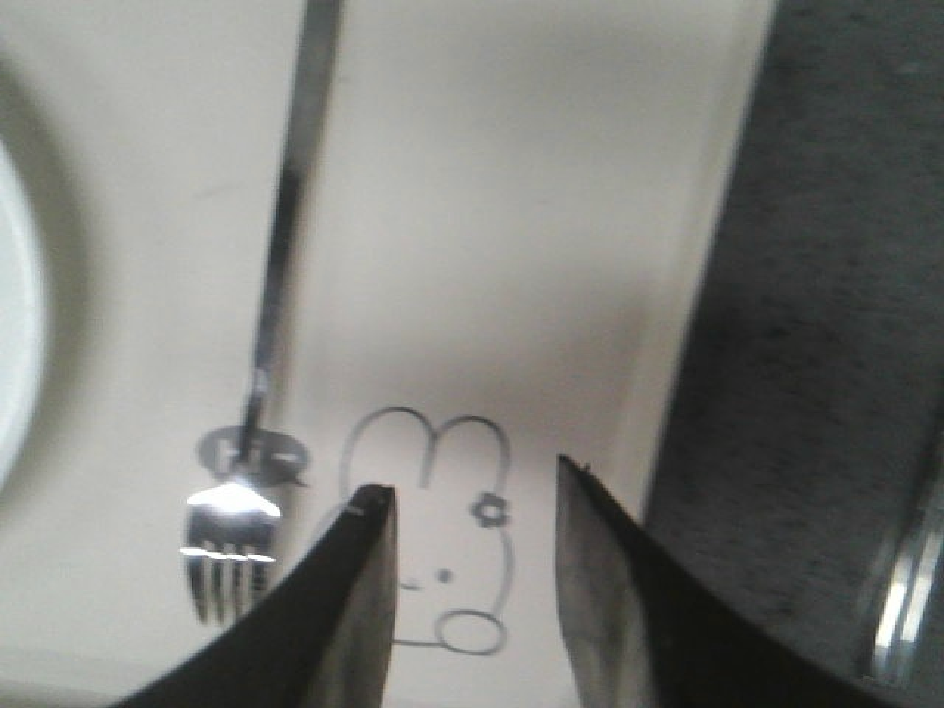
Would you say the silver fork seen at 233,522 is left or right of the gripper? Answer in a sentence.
In the photo, the silver fork seen at 233,522 is found to the left of the gripper.
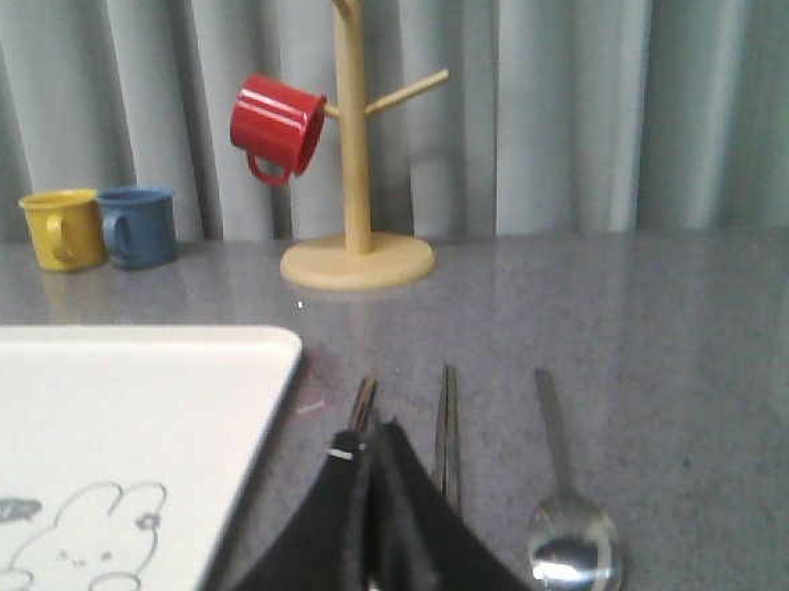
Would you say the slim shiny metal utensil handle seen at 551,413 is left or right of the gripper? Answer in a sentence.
In the photo, the slim shiny metal utensil handle seen at 551,413 is found to the right of the gripper.
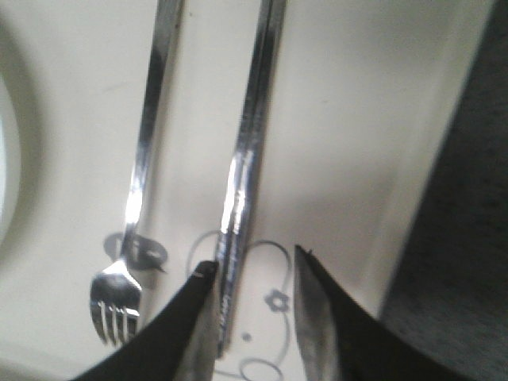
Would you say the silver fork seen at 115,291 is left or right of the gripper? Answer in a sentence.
In the photo, the silver fork seen at 115,291 is found to the left of the gripper.
